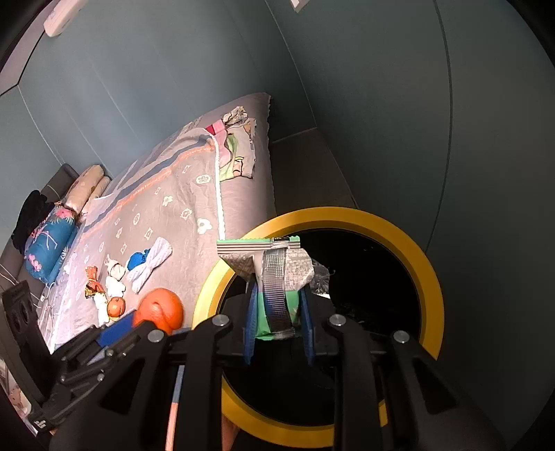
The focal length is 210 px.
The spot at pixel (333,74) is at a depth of 53cm.
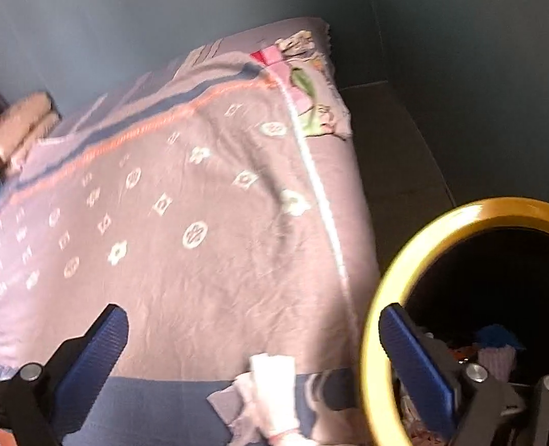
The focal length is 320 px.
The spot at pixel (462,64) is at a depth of 58cm.
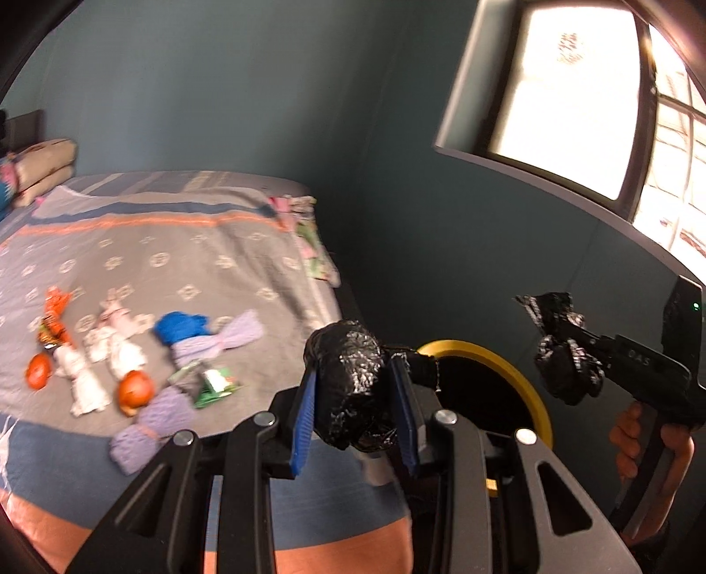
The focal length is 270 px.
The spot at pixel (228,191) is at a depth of 81cm.
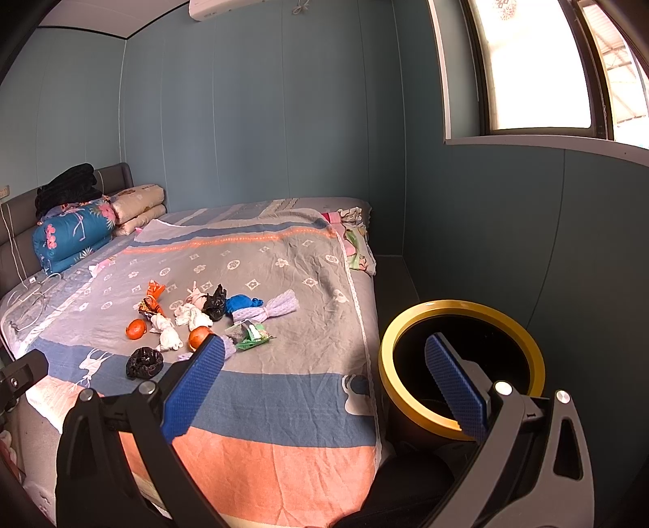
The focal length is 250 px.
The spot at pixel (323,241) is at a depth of 83cm.
